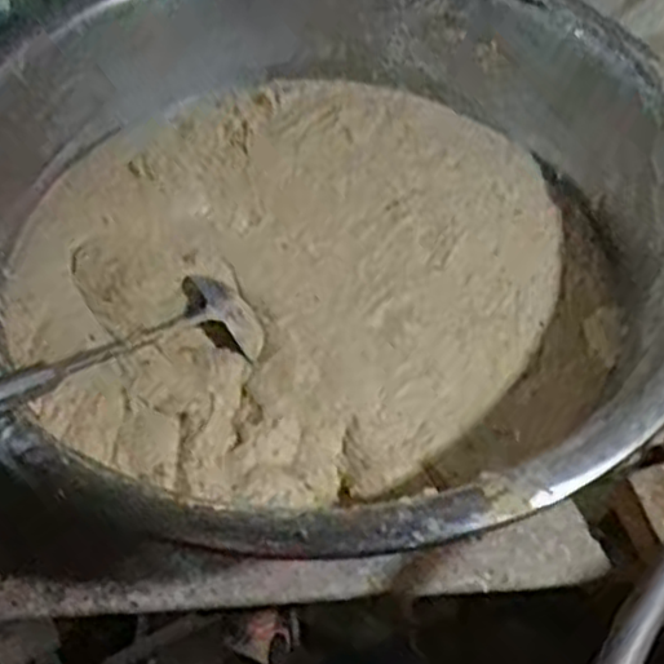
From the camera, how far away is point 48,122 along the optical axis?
0.83m

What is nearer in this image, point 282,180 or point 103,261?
point 103,261

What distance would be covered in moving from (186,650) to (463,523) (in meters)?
0.81

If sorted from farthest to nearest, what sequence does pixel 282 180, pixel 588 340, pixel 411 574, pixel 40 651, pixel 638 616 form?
pixel 40 651 > pixel 282 180 > pixel 588 340 > pixel 411 574 > pixel 638 616

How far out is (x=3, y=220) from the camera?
2.556 ft

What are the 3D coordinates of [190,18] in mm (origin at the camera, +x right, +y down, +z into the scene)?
(-142, -314, 952)

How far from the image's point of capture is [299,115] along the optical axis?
88.8 centimetres

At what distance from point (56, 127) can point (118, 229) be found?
127 mm

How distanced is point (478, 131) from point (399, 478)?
0.39 m

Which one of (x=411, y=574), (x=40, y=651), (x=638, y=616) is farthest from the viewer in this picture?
(x=40, y=651)

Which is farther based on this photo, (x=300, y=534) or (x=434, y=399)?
(x=434, y=399)

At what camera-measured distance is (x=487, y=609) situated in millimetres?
1302

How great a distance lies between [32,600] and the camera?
66.4 cm

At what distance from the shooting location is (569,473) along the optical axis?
537mm

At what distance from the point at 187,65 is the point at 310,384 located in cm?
43.1

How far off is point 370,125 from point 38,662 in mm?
806

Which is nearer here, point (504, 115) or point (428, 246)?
point (428, 246)

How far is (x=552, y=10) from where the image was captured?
83.6cm

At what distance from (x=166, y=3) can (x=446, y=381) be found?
1.575ft

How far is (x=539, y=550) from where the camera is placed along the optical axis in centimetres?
69.8

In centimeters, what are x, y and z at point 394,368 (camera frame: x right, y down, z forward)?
(4.8, 2.9, 71.9)

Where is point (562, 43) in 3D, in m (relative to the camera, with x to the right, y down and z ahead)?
(0.202, -0.252, 0.834)

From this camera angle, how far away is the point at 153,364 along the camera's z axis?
0.70m
